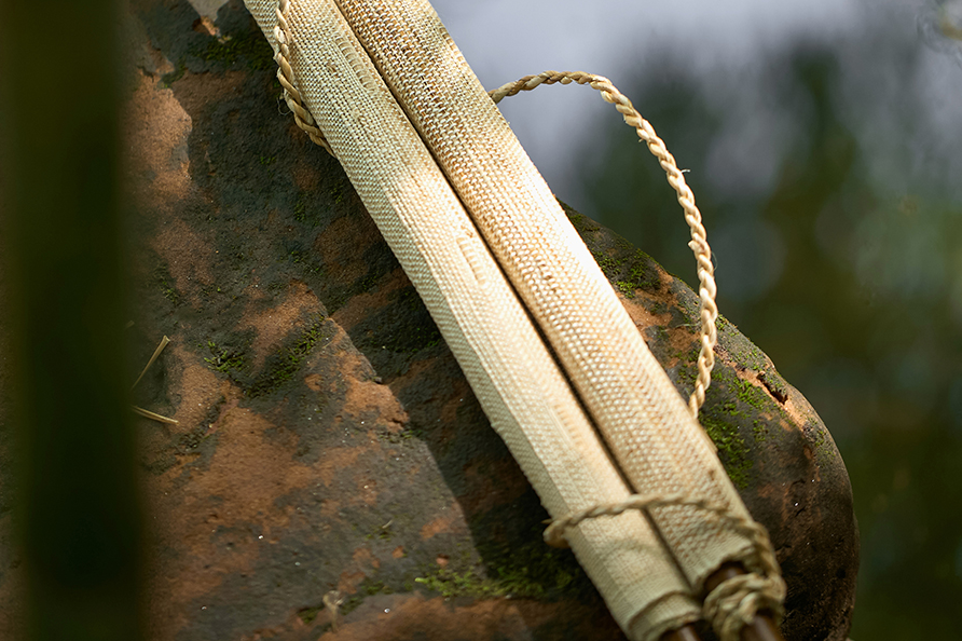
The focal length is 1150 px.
Prompt: Checking: how far is the rope tied around scroll at pixel x=282, y=32 from my camera right now?
Response: 46.4 centimeters

Prompt: Need depth of the woven fabric cover at pixel x=469, y=298 from the camera.
Response: 42.6 centimeters

Prompt: How far from the camera would you say the twisted cord at pixel x=684, y=201 is?
Response: 44.4 centimeters

Prompt: What is the Euclidean distance between the twisted cord at pixel x=684, y=201 and the rope tied around scroll at pixel x=282, y=32?
Response: 17.3 centimeters

Prompt: Measure how far the spot at x=396, y=5 and the woven fabric cover at pixel x=469, y=298 are from each other.
Response: 12.8 centimeters

Prompt: How far away does the spot at x=535, y=359 sit from the point where this was shot?
Response: 41.7 centimeters

Prompt: what depth is the spot at x=311, y=622 at
Response: 40.0 centimeters

